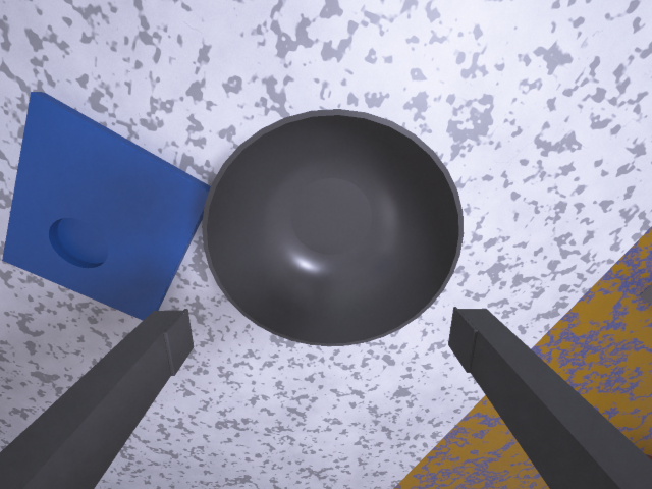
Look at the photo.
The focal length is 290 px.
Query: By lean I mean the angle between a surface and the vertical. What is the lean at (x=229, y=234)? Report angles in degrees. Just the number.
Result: 24
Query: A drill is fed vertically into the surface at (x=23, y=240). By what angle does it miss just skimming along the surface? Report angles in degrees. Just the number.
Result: 90
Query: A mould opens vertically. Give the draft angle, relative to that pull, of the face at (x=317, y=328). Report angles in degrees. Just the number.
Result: 17
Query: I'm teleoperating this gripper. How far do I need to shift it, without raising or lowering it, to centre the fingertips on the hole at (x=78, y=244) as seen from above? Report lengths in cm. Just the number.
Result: 21.2
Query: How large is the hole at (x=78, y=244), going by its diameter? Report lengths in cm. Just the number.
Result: 4.8
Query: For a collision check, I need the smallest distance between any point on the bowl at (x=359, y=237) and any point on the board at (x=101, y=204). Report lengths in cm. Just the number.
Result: 3.2
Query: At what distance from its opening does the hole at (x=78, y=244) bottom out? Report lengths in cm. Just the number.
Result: 0.9
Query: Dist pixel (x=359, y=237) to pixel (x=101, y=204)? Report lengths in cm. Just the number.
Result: 21.1
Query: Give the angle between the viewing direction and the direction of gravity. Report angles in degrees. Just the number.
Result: 26
